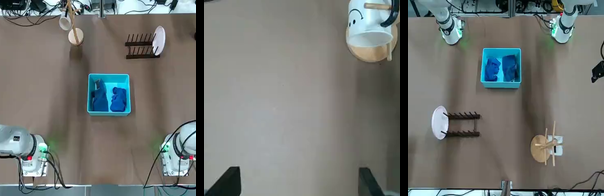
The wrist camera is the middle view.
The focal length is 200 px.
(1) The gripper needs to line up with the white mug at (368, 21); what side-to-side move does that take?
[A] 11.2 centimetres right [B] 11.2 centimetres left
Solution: A
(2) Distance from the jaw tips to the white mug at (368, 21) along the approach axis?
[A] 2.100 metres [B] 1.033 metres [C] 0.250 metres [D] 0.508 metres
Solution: C
